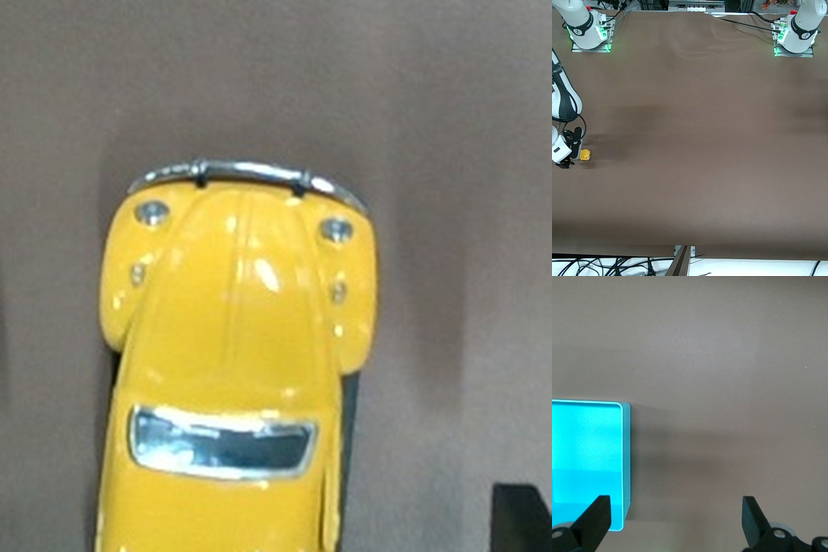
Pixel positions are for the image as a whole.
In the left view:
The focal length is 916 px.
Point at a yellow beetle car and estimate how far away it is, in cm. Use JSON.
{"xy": [227, 437], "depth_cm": 14.3}
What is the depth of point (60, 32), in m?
0.162
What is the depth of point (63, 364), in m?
0.172
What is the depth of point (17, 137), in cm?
16.5
